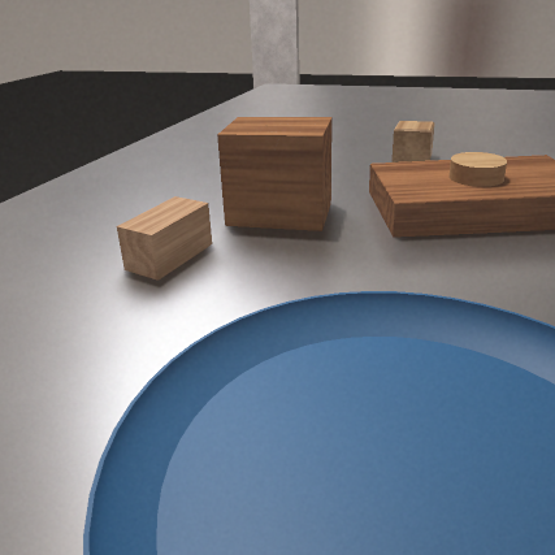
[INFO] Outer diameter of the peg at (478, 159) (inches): 1.2
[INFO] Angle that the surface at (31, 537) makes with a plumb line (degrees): 90
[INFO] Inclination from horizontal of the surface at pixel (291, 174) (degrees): 90
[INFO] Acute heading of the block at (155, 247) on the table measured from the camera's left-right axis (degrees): 60
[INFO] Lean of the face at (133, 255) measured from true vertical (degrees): 0
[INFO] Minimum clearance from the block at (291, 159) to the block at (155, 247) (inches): 0.9
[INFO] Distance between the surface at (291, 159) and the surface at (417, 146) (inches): 5.8
